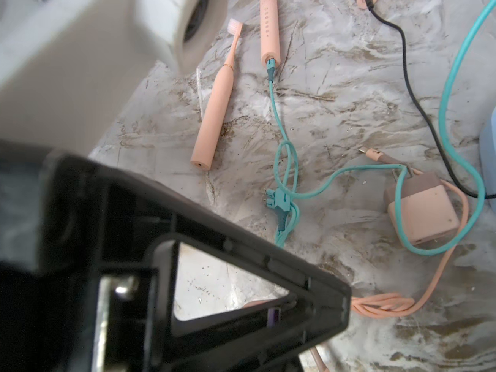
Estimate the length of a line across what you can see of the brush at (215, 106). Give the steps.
Actual span ≈ 20.8 cm
Opposite edges: (199, 168), (239, 21)
Span in the image = √((239 - 199)² + (168 - 21)²) = 152 px
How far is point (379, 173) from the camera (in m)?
0.242
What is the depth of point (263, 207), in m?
0.275
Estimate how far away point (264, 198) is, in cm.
27.7
